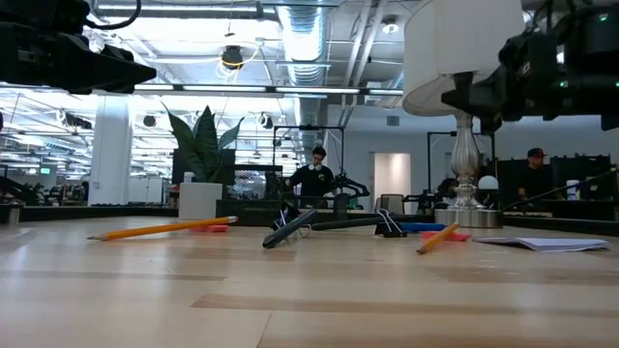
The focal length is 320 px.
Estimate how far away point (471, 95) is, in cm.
42.1
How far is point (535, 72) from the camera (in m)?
0.34
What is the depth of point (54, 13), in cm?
35.3
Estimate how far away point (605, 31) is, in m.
0.39
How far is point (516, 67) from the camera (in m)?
0.43
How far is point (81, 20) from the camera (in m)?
0.39
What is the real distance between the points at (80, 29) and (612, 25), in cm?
65.7
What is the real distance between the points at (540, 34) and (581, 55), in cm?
6.8
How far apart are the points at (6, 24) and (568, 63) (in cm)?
64.0
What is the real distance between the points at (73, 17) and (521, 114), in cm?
57.3
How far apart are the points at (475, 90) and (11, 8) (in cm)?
58.2
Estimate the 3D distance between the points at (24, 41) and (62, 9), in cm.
6.9
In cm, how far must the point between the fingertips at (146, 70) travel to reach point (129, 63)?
2.3
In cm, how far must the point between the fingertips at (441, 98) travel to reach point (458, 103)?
2.6
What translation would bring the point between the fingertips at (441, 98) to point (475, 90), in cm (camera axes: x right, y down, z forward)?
3.7, -0.5, -2.1
